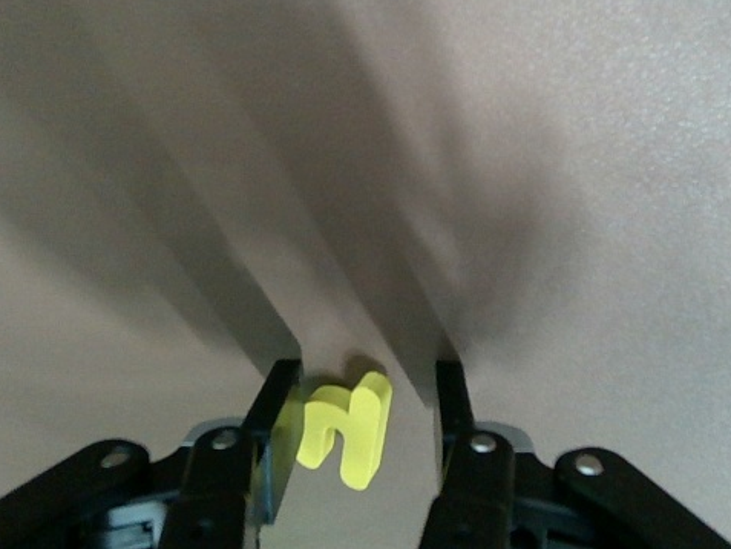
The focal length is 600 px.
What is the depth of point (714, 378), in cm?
14.5
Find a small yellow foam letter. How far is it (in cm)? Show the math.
Position in the image: (334, 411)
Edges: (306, 421), (383, 434)
Size in the image = √((383 - 306)² + (434 - 421)²) = 78 px
Physical size ≈ 2.1 cm
Distance = focal length · physical size / size in the image = 600 · 2.1 / 78 = 16.2 cm
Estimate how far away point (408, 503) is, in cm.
18.1
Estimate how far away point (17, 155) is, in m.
0.139
